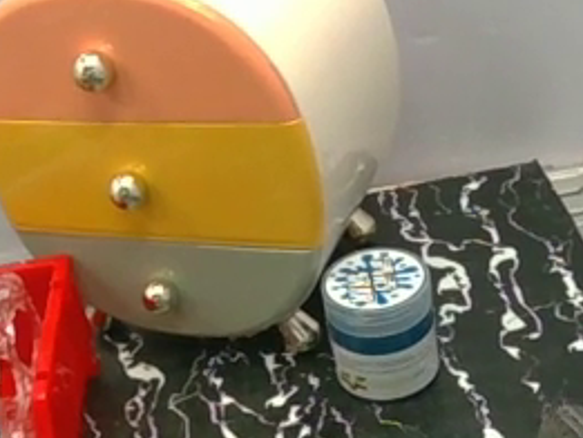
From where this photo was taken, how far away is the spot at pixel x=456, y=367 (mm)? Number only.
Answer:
592
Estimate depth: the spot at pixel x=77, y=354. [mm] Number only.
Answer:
601
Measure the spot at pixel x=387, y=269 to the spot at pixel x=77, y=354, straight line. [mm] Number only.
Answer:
200
